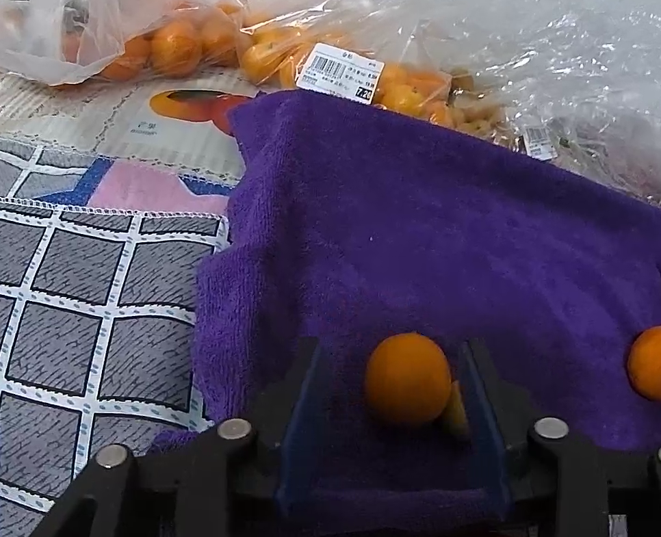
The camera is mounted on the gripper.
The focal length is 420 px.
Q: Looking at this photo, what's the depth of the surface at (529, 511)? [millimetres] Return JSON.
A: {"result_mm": 60}
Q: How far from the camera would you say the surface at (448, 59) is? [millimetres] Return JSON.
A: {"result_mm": 278}
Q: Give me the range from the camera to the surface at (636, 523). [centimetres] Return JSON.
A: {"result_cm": 5.2}
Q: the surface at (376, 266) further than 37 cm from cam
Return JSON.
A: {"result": false}
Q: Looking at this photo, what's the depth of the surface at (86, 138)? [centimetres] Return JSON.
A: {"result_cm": 20.1}
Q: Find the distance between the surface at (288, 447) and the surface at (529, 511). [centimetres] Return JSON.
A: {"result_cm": 4.7}
